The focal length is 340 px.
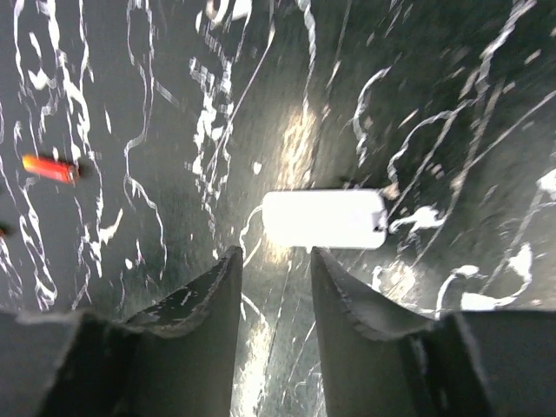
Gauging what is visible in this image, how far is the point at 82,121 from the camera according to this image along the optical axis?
0.21 metres

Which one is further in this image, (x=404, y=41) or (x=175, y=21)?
(x=175, y=21)

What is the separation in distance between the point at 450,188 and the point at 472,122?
0.03 m

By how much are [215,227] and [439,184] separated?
11.9cm

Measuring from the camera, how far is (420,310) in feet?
0.53

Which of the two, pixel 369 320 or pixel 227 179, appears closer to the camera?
pixel 369 320

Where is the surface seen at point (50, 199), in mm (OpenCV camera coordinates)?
(-170, -9, 248)

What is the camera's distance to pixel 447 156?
13.8cm

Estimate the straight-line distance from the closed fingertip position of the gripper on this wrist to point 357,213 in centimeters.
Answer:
4.3

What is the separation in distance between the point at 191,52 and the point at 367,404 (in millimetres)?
168

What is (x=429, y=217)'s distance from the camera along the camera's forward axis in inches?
5.80

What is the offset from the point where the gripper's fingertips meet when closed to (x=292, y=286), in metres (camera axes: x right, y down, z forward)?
(0.008, 0.021, 0.037)

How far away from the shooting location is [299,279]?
18.3 centimetres

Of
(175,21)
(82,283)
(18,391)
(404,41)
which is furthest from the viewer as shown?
(82,283)

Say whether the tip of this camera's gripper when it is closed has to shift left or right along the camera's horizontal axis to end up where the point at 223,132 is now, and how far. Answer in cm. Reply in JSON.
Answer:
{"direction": "left", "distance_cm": 2.8}

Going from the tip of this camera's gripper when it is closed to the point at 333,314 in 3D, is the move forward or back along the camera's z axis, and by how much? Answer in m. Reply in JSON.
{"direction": "back", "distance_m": 0.058}

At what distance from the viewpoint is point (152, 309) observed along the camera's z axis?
0.08 m

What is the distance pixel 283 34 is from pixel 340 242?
9.9 cm

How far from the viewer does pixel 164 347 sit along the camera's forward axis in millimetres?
50

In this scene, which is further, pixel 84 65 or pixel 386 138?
pixel 84 65

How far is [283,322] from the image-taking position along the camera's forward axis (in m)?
0.20

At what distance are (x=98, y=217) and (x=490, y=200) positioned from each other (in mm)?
232

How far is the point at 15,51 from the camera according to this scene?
21.8 cm

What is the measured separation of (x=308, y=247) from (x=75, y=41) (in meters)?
0.18

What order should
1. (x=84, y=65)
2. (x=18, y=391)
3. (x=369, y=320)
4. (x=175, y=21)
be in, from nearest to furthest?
(x=18, y=391)
(x=369, y=320)
(x=175, y=21)
(x=84, y=65)

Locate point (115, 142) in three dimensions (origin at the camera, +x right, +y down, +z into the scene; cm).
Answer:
(-10.2, -4.2, 20.7)

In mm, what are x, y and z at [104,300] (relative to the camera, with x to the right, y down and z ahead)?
(-135, 67, 259)
